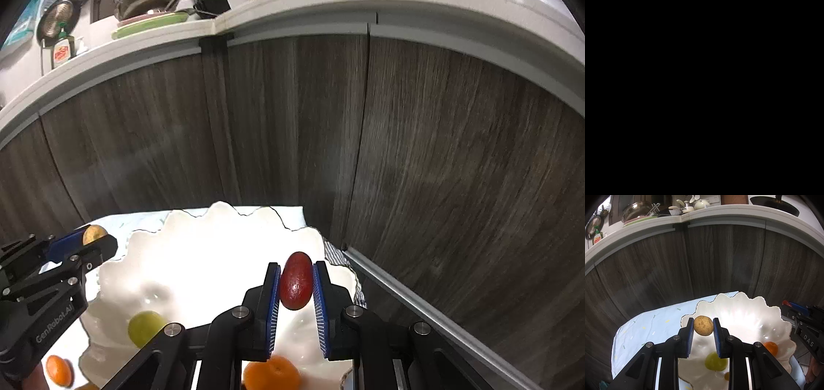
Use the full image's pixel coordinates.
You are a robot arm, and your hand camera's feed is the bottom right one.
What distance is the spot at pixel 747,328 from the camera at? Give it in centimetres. about 23.0 centimetres
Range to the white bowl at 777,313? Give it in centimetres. about 18.7 centimetres
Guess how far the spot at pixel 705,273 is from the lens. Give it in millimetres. about 467 millimetres
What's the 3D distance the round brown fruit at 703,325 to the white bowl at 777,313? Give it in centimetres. about 22.1 centimetres
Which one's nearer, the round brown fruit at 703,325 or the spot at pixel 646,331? the round brown fruit at 703,325
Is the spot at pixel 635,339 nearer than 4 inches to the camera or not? no
